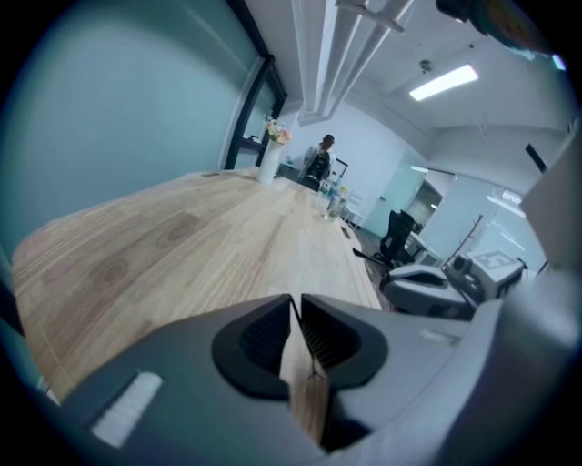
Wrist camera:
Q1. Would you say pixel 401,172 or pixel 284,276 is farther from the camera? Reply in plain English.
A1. Out of pixel 401,172 and pixel 284,276, the one further from the camera is pixel 401,172.

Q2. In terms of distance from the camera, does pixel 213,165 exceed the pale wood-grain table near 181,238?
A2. Yep

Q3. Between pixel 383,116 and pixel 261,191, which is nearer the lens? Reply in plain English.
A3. Between pixel 261,191 and pixel 383,116, the one that comes first in depth is pixel 261,191.

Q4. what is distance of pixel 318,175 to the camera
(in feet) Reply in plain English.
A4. Pixel 318,175 is at a depth of 7.3 ft.

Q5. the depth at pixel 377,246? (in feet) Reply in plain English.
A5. The estimated depth of pixel 377,246 from the camera is 11.2 ft.

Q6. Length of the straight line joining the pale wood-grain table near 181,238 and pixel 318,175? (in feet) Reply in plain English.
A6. Measured in 3D, the distance from the pale wood-grain table near 181,238 to pixel 318,175 is 7.6 ft.

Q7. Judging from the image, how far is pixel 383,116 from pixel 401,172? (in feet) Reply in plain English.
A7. The straight-line distance between pixel 383,116 and pixel 401,172 is 5.1 ft.

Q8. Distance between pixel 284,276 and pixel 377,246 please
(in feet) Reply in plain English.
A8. The straight-line distance between pixel 284,276 and pixel 377,246 is 13.0 ft.

